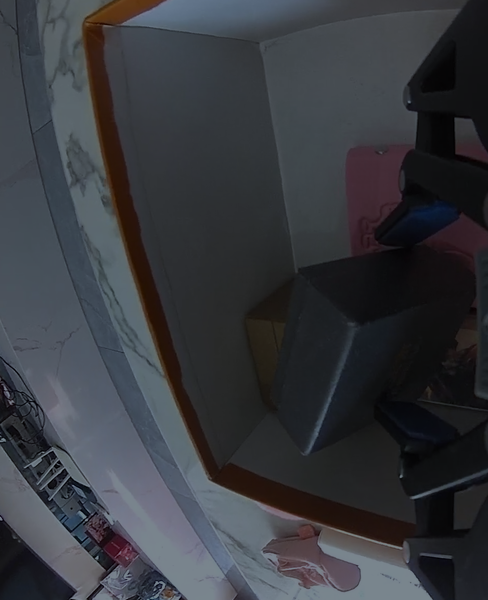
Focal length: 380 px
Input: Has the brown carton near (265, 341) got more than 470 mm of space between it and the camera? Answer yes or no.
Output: No.
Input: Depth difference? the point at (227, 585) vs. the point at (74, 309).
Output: 772 mm.
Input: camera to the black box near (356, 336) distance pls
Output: 99 mm.
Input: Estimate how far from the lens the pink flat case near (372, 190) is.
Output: 172 mm.
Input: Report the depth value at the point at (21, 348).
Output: 1119 mm.
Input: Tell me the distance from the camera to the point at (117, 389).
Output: 1435 mm.
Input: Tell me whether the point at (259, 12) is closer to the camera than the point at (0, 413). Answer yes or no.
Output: Yes.
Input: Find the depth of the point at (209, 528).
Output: 1673 mm.
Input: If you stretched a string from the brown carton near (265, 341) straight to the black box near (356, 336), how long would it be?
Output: 99 mm.
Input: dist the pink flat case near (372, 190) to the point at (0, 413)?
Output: 1610 mm.
